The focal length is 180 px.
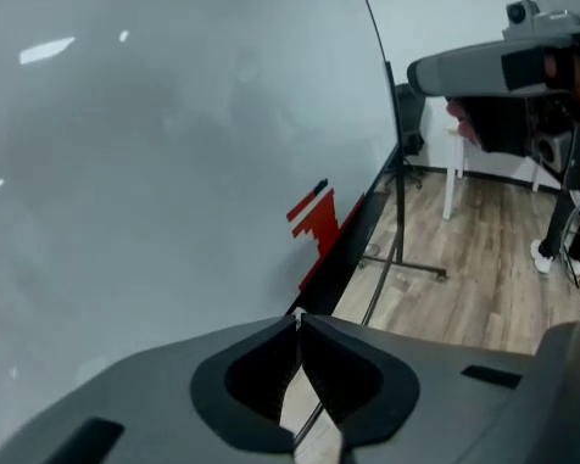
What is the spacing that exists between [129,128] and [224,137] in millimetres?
67

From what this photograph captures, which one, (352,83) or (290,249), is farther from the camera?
(352,83)

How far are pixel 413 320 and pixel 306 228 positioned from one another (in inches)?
44.56

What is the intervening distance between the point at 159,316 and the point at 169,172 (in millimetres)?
99

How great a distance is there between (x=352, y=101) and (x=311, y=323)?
36.0 cm

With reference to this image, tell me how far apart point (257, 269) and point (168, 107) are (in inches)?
5.92

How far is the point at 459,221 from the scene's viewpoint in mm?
1320

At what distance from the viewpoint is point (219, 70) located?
10.9 centimetres

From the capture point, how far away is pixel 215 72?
0.353 feet

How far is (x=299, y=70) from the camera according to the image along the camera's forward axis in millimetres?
172

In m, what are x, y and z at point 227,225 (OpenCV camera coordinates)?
(-0.050, -0.005, 0.143)

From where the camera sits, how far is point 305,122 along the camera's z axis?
194 millimetres

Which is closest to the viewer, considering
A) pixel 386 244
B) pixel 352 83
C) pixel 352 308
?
pixel 352 83

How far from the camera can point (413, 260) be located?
4.087 feet

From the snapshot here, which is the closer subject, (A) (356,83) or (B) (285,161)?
(B) (285,161)

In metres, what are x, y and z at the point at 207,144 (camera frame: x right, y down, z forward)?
(-0.060, -0.063, 0.119)

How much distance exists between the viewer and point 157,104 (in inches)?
3.41

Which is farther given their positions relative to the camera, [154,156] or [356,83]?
[356,83]

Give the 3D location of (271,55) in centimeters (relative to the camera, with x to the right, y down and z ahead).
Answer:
(-1.9, -17.8, 14.0)

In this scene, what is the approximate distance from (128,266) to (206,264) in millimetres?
55

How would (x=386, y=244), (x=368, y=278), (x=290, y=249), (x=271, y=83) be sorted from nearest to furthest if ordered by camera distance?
1. (x=271, y=83)
2. (x=290, y=249)
3. (x=368, y=278)
4. (x=386, y=244)

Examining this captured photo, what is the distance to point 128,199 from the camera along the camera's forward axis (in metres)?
0.09

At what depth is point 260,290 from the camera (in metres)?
0.18
